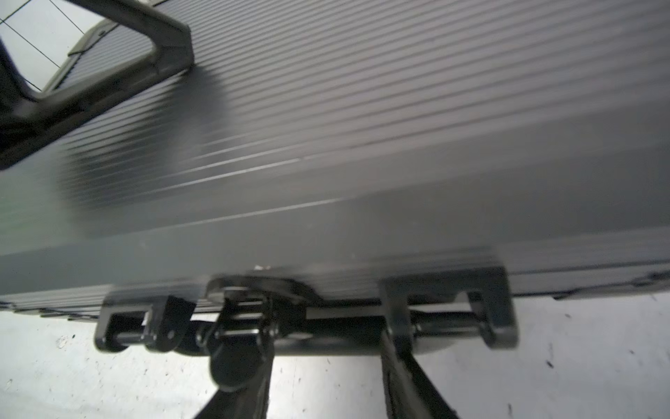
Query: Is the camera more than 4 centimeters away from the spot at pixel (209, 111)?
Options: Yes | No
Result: Yes
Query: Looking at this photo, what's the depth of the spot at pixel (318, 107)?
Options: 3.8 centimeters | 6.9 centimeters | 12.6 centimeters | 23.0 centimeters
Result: 6.9 centimeters
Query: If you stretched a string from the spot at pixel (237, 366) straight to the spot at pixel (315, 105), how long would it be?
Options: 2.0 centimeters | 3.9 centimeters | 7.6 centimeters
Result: 7.6 centimeters
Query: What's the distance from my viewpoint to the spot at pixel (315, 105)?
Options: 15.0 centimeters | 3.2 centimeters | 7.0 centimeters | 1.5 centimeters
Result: 7.0 centimeters
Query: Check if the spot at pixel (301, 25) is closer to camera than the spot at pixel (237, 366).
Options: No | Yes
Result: No
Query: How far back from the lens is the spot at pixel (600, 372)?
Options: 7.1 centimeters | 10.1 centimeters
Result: 10.1 centimeters
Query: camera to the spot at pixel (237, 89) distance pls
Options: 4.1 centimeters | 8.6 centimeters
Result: 8.6 centimeters
